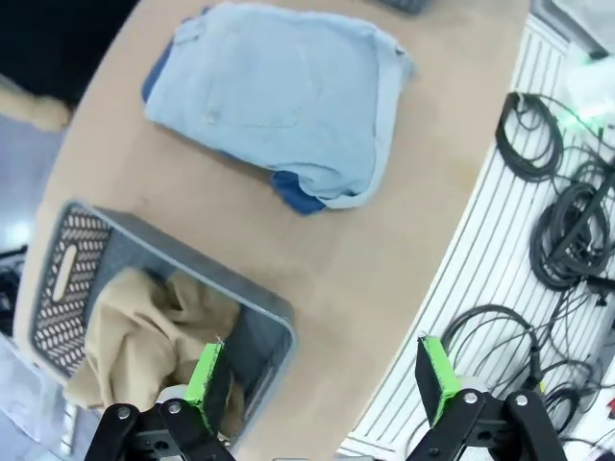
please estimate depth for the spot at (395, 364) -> Around 605mm
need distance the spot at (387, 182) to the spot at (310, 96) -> Around 156mm
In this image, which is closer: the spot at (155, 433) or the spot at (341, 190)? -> The spot at (155, 433)
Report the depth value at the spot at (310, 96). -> Around 371mm
